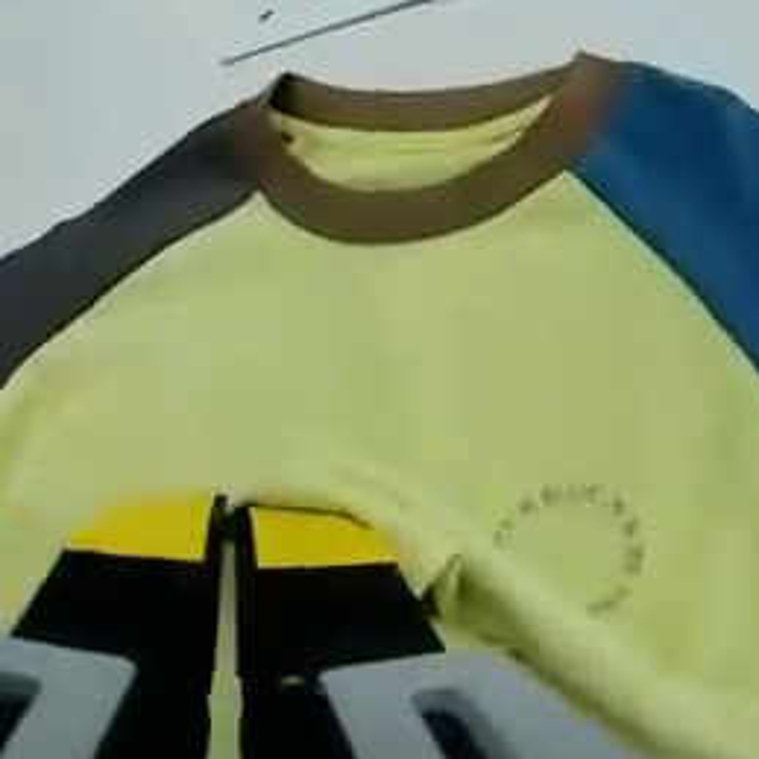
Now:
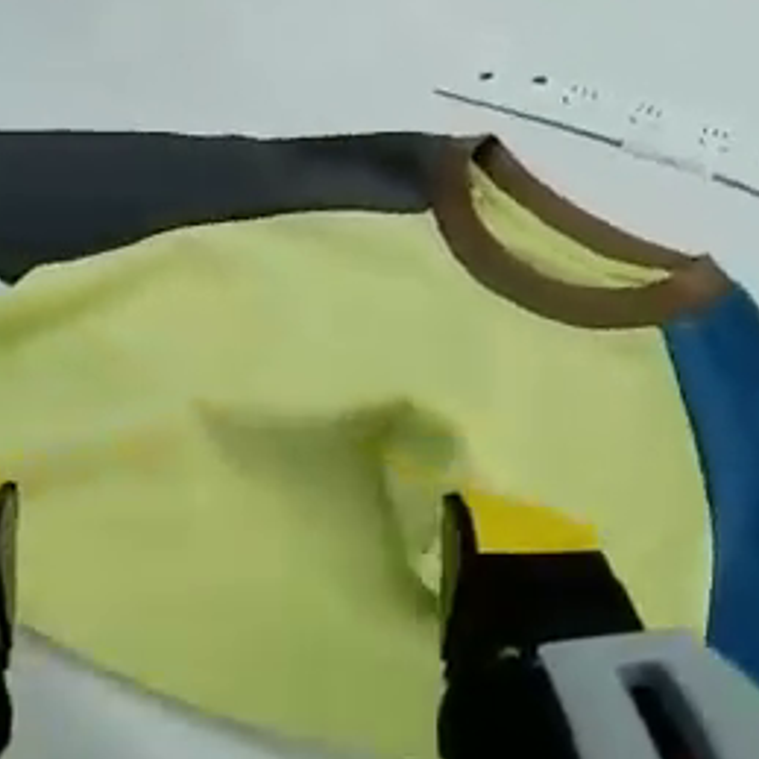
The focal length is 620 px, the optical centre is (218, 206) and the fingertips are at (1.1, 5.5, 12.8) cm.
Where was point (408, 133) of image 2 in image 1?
[205, 124]
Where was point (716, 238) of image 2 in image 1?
[583, 30]
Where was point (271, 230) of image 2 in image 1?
[114, 307]
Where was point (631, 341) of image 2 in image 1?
[543, 204]
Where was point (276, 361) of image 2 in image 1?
[183, 443]
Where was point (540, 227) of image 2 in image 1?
[377, 139]
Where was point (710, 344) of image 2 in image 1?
[637, 150]
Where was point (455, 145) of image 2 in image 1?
[253, 107]
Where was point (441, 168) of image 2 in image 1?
[247, 141]
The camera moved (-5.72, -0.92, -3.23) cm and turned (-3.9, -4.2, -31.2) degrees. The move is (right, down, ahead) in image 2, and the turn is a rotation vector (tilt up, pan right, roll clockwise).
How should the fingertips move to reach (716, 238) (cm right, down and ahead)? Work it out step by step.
Match in image 1: (583, 30)
Lens distortion: too large to triangulate
Estimated depth ≈ 20.6 cm
Right of the camera ≈ 21.7 cm
Down from the camera ≈ 1.4 cm
From the fingertips = (right, down, depth) − fingertips = (21.7, 1.4, 20.6) − (1.1, 5.5, 12.8) = (20.6, -4.1, 7.8) cm
Is that point where the fingertips would close? no
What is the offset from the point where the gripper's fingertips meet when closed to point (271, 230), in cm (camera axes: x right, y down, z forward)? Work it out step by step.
Match in image 1: (114, 307)
Lens distortion: small
With the camera's turn undone = (114, 307) rotated by (3.9, 4.2, 31.2) degrees = (133, 210)
Parallax in x = 133 − 271 = -138 px
Pixels from centre = 133 − 218 = -85 px
Depth = (focal length × move right − pixels from centre × move ahead) ÷ parallax = (620 × (-5.72) − (-85) × (-3.23)) ÷ (-138) = (-3546.4 − 274.55) ÷ (-138) = -3820.95 ÷ (-138) = 27.7 cm
Right of the camera = (x − centre x) × depth ÷ focal length = (271 − 218) × 27.7 ÷ 620 = 2.4 cm
Down from the camera = (y − centre y) × depth ÷ focal length = (230 − 206) × 27.7 ÷ 620 = 1.1 cm
From the fingertips = (right, down, depth) − fingertips = (2.4, 1.1, 27.7) − (1.1, 5.5, 12.8) = (1.3, -4.4, 14.9) cm
Is that point where the fingertips would close? no
